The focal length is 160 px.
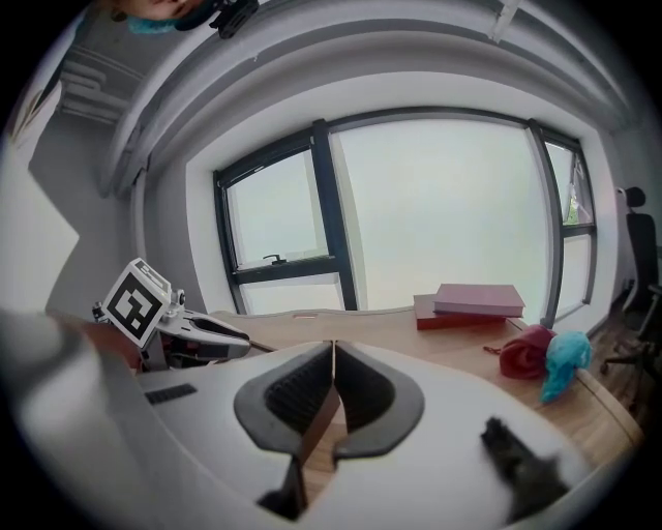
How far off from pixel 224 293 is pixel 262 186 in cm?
85.4

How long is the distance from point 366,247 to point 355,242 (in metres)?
0.078

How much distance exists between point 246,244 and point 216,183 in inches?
23.09

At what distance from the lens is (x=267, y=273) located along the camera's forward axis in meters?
1.082

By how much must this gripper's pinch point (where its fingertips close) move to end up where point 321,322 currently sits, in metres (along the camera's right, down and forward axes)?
(-0.036, 0.159, 0.438)

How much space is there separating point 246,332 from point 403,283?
87.6 centimetres

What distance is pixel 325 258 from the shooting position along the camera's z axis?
94.1cm

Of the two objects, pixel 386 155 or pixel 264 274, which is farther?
pixel 264 274

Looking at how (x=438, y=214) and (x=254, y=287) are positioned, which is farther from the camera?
(x=254, y=287)

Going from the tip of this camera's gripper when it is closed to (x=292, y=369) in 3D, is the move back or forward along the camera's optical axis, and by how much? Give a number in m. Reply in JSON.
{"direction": "back", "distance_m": 0.037}

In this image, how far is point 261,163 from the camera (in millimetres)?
938

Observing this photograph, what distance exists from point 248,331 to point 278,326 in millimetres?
126

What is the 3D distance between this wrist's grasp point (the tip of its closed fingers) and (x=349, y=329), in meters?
0.390

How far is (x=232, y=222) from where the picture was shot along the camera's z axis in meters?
1.112

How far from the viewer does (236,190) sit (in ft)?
3.517

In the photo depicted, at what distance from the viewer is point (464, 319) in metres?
0.323

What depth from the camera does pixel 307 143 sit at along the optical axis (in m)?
0.842

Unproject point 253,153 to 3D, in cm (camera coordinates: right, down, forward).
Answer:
(-58.3, -81.1, 94.0)

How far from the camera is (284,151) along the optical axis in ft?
2.907

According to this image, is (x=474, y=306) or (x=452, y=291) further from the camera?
(x=452, y=291)

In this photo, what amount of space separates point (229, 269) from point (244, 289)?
204mm

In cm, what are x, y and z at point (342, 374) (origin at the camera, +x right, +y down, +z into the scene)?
(0.6, 7.3, 9.1)

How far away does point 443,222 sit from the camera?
2.641ft

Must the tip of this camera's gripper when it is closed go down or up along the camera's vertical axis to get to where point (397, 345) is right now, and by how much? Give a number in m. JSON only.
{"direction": "down", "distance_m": 0.145}

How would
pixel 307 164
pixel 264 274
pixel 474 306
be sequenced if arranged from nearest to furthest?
pixel 474 306
pixel 307 164
pixel 264 274

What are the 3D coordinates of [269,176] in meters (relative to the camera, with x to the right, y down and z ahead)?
(-0.457, -0.627, 0.992)

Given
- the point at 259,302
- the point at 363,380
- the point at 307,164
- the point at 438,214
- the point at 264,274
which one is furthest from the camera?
the point at 259,302
